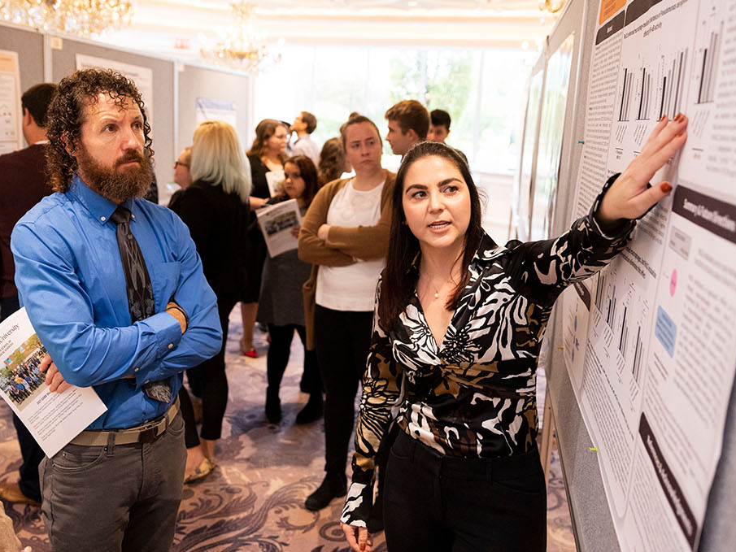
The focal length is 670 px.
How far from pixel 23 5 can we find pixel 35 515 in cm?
557

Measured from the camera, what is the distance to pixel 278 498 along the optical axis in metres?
3.14

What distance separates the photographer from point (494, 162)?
499 inches

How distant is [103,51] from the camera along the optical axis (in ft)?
14.1

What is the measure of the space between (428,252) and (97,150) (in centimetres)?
86

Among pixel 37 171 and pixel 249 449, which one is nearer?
pixel 37 171

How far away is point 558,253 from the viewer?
4.16 feet

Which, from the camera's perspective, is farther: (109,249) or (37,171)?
(37,171)

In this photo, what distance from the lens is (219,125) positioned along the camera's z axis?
3.06 metres

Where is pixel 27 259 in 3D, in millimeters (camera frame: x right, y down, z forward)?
(-791, -38, 1506)

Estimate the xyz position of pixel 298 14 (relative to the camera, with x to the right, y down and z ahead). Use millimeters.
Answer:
(-1190, -4429, 11316)

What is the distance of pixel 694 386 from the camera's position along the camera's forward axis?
701 millimetres

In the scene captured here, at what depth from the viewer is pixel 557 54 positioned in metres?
2.57

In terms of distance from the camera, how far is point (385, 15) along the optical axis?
1090cm

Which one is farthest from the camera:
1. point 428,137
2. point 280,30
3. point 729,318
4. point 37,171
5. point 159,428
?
point 280,30

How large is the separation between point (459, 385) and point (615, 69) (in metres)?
0.70

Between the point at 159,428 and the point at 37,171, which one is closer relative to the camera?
the point at 159,428

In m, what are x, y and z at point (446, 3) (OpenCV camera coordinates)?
(1.11, -3.91, 9.76)

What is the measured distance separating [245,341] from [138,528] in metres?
3.13

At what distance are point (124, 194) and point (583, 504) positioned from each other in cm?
125

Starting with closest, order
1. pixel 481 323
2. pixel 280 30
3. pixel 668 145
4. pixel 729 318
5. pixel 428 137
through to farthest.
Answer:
pixel 729 318
pixel 668 145
pixel 481 323
pixel 428 137
pixel 280 30

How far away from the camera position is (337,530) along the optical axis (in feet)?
9.55

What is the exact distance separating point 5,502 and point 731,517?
3065mm
